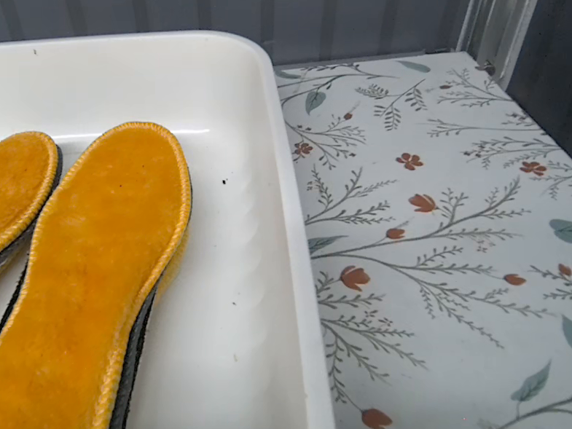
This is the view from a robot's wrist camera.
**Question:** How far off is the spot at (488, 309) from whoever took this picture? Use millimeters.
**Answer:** The z-distance from the camera to the spot at (488, 309) is 262 mm.

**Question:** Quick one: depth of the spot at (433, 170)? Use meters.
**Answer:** Seen from the camera, the spot at (433, 170) lies at a depth of 0.338 m.

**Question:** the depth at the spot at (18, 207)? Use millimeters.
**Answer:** From the lens, the spot at (18, 207) is about 239 mm away.

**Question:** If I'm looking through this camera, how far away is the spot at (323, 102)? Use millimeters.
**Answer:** The camera sees the spot at (323, 102) at a depth of 395 mm.

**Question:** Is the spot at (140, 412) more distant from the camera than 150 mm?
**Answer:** Yes.

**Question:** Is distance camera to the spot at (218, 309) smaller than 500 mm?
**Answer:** Yes.

